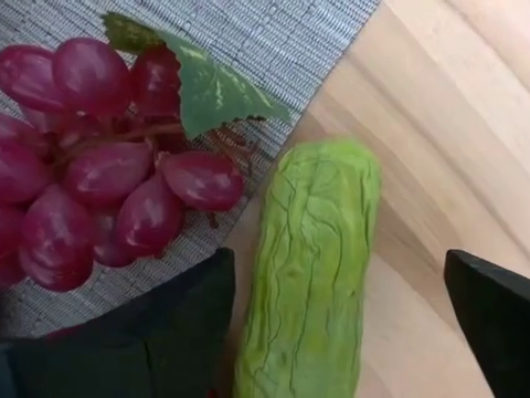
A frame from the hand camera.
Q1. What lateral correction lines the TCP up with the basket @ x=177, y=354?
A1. I can't find the basket in this picture.

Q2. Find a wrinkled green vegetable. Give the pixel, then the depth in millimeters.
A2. x=309, y=265, 102mm

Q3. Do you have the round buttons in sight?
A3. No

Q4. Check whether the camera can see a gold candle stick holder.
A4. No

